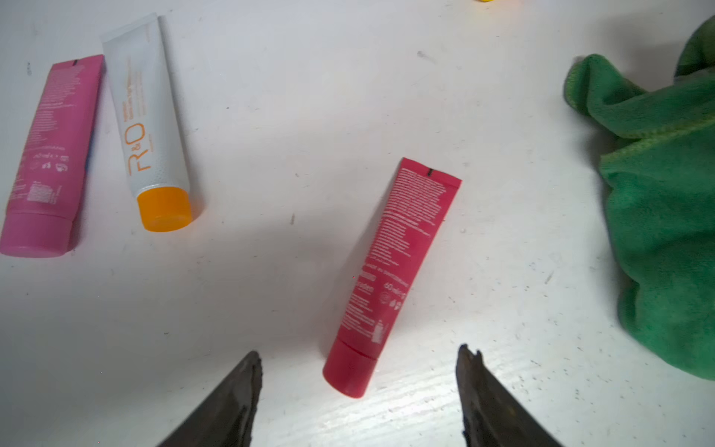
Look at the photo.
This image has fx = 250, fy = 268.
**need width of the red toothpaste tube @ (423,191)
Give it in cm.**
3.2 centimeters.

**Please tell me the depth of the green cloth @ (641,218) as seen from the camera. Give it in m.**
0.166 meters.

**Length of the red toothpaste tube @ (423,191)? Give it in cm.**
15.0 centimeters.

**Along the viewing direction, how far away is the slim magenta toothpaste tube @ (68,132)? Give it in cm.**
18.1 centimeters.

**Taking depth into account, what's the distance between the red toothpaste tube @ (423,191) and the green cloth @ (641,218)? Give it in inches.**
5.7 inches.

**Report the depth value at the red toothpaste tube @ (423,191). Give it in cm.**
17.7 centimeters.

